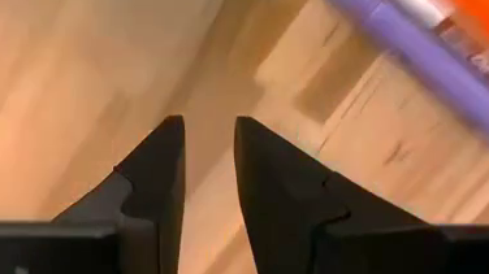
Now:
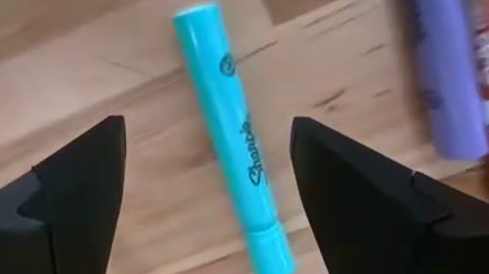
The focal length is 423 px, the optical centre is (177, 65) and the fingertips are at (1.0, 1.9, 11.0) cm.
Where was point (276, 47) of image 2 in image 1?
[333, 137]
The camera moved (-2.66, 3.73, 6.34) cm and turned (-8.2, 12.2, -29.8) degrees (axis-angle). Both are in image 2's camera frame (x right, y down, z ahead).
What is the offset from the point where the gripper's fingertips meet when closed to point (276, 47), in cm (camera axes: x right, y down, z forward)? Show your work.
In image 1: (333, 137)
Lens distortion: small
With the camera's turn undone = (333, 137) rotated by (8.2, -12.2, 29.8) degrees = (201, 118)
Disparity in x = 201 − 276 = -75 px
Pixels from centre = 201 − 177 = 24 px
Depth = (focal length × move right − pixels from centre × move ahead) ÷ disparity = (423 × (-2.66) − 24 × 6.34) ÷ (-75) = (-1125.18 − 152.16) ÷ (-75) = -1277.34 ÷ (-75) = 17.0 cm
Right of the camera = (x − centre x) × depth ÷ focal length = (276 − 177) × 17.0 ÷ 423 = 4.0 cm
Down from the camera = (y − centre y) × depth ÷ focal length = (47 − 65) × 17.0 ÷ 423 = -0.7 cm
From the fingertips = (right, down, depth) − fingertips = (4.0, -0.7, 17.0) − (1.0, 1.9, 11.0) = (3.0, -2.6, 6.0) cm
Is that point where the fingertips would close? no
